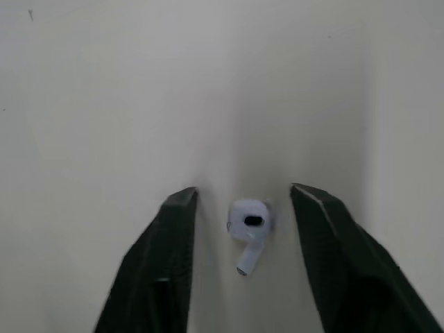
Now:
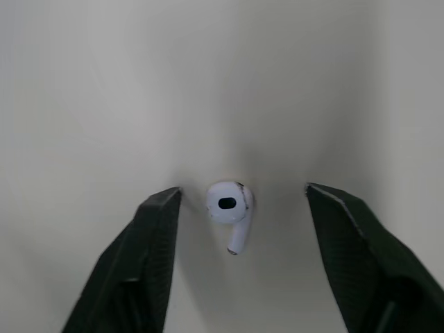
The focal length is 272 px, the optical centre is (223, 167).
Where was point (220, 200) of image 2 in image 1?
[247, 217]
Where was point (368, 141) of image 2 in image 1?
[399, 192]
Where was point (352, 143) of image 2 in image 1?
[384, 191]
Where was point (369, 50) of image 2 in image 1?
[412, 109]
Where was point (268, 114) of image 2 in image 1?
[312, 146]
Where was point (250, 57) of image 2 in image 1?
[307, 91]
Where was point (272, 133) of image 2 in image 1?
[312, 165]
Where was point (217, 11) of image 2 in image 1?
[288, 46]
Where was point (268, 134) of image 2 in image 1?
[308, 164]
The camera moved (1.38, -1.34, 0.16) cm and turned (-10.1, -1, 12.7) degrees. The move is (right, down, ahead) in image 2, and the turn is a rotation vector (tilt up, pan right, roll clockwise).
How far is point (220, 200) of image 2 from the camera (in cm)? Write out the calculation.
In image 1: (247, 217)
Lens distortion: small
Without the rotation = (247, 217) rotated by (10.1, 1, -12.7) degrees = (256, 162)
Parallax in y = 162 - 200 = -38 px
Pixels from centre = 162 - 167 = -5 px
Depth = (focal length * move down - pixels from centre * move ahead) / parallax = (272 * (-1.34) - (-5) * 0.16) / (-38) = (-364.48 - (-0.8)) / (-38) = -363.68 / (-38) = 9.6 cm
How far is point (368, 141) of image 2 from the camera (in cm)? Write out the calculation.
In image 1: (399, 192)
Lens distortion: small
Without the rotation = (399, 192) rotated by (10.1, 1, -12.7) degrees = (404, 103)
Parallax in y = 103 - 141 = -38 px
Pixels from centre = 103 - 167 = -64 px
Depth = (focal length * move down - pixels from centre * move ahead) / parallax = (272 * (-1.34) - (-64) * 0.16) / (-38) = (-364.48 - (-10.24)) / (-38) = -354.24 / (-38) = 9.3 cm
